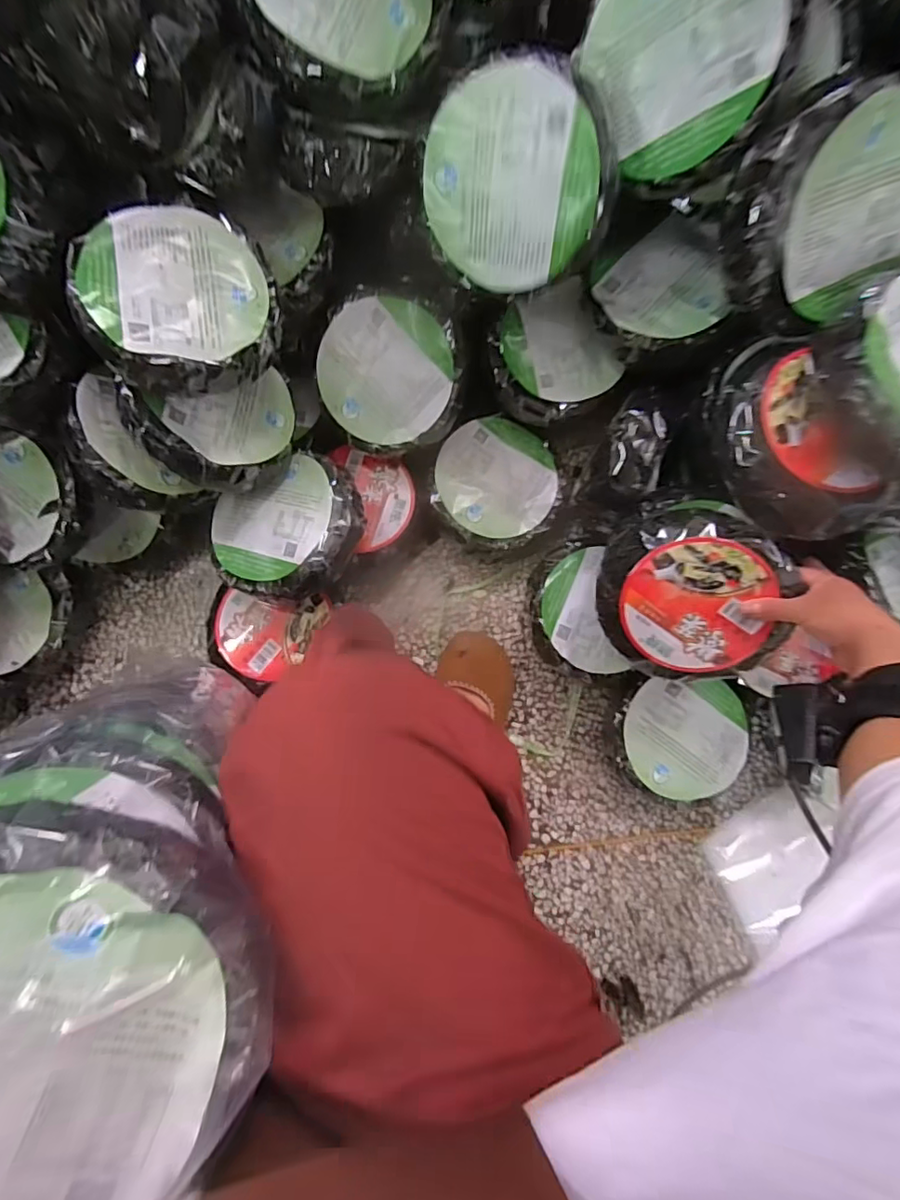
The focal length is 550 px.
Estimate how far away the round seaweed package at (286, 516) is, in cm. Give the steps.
Edges: (211, 524), (364, 524)
Real size ≈ 16.7 cm
Apparent size = 364 − 211 = 153 px
Distance = focal length × real size ÷ apparent size = 550 × 16.7 ÷ 153 = 60.0 cm
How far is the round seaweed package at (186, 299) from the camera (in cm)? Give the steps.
Edges: (67, 299), (276, 299)
Real size ≈ 19.3 cm
Apparent size = 276 − 67 = 209 px
Distance = focal length × real size ÷ apparent size = 550 × 19.3 ÷ 209 = 50.8 cm
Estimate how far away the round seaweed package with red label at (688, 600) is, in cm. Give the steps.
Edges: (596, 589), (804, 589)
Real size ≈ 20.8 cm
Apparent size = 804 − 596 = 208 px
Distance = focal length × real size ÷ apparent size = 550 × 20.8 ÷ 208 = 55.0 cm
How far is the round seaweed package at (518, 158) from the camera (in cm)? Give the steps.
Edges: (519, 50), (519, 295)
Real size ≈ 21.1 cm
Apparent size = 295 − 50 = 245 px
Distance = focal length × real size ÷ apparent size = 550 × 21.1 ÷ 245 = 47.4 cm
